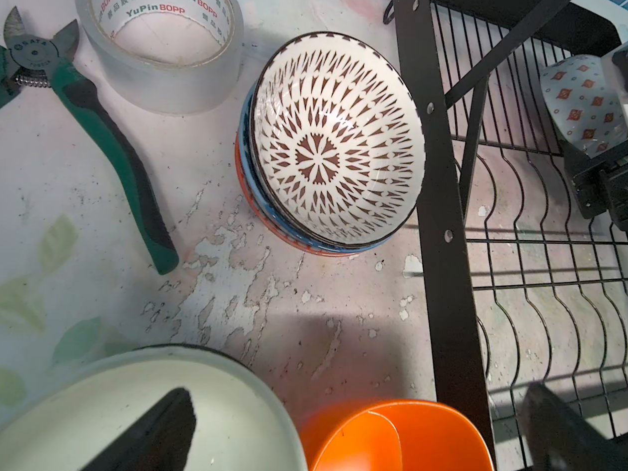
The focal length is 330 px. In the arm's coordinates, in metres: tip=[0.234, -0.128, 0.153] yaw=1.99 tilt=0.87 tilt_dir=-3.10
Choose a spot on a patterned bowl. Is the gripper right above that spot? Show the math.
Patterned bowl: at (335, 121)
Where the gripper would land: (259, 360)
Error right in the image ≈ 0.031 m
Error up in the image ≈ 0.146 m
Image right, in the arm's axes = (cos(yaw), sin(yaw)) = (cos(1.99), sin(1.99)) = (-0.407, 0.913)
Image up, in the arm's axes = (-sin(yaw), cos(yaw)) = (-0.913, -0.407)
Move = error right * image right + error up * image up = 0.031 * (-0.407, 0.913) + 0.146 * (-0.913, -0.407) = (-0.146, -0.031) m
Target = tip + move = (0.234, -0.128) + (-0.146, -0.031) = (0.088, -0.159) m
Distance to move = sqrt((-0.146)^2 + (-0.031)^2) = 0.149 m
Lined up (within 0.02 m)? 0.149 >= 0.02, so no
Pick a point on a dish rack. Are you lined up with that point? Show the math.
Dish rack: at (555, 306)
Where the gripper would land: (259, 360)
Error right in the image ≈ 0.281 m
Error up in the image ≈ 0.037 m
Image right, in the arm's axes = (cos(yaw), sin(yaw)) = (cos(1.99), sin(1.99)) = (-0.407, 0.913)
Image up, in the arm's axes = (-sin(yaw), cos(yaw)) = (-0.913, -0.407)
Move = error right * image right + error up * image up = 0.281 * (-0.407, 0.913) + 0.037 * (-0.913, -0.407) = (-0.148, 0.241) m
Target = tip + move = (0.234, -0.128) + (-0.148, 0.241) = (0.086, 0.113) m
Distance to move = sqrt((-0.148)^2 + 0.241^2) = 0.283 m
Lined up (within 0.02 m)? 0.283 >= 0.02, so no
